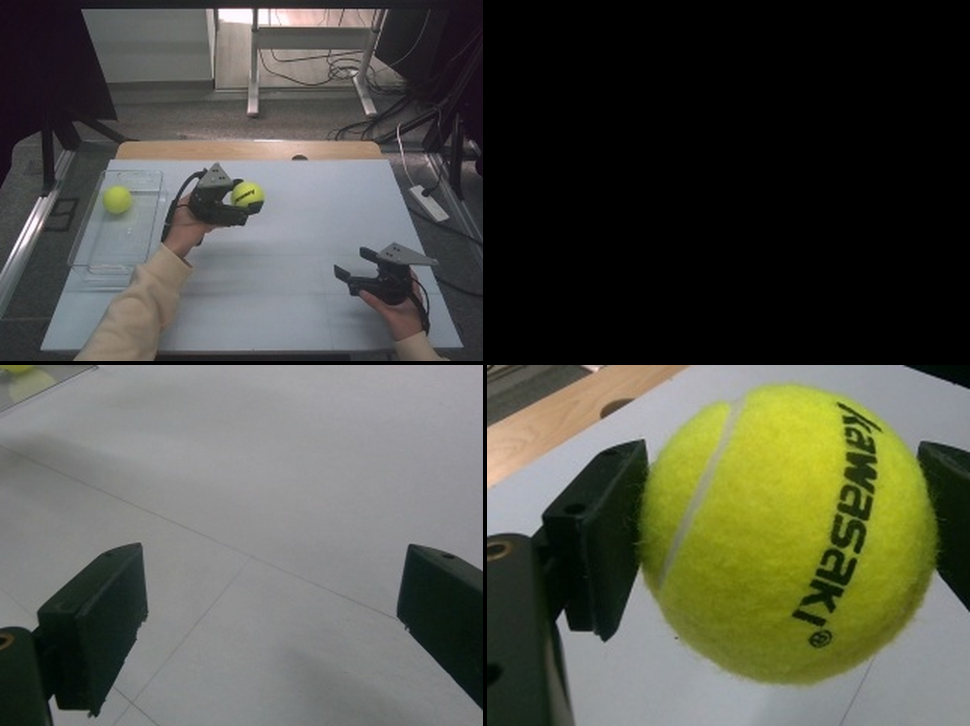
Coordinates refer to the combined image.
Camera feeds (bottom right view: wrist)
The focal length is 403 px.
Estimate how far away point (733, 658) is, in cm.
8.6
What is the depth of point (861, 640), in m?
0.082
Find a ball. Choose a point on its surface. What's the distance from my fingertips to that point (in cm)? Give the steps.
Where the fingertips would meet: at (772, 486), depth ≈ 10.8 cm
Ball: at (783, 532), depth ≈ 7.5 cm
Ahead = object depth - fingertip depth = 7.5 - 10.8 = -3.3 cm
Right of the fingertips ≈ 0.1 cm
Down from the fingertips ≈ 1.0 cm
Distance = √(ahead² + right² + down²) = √((-3.3)² + 0.1² + 1.0²) = 3.4 cm
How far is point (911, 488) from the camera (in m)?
0.085
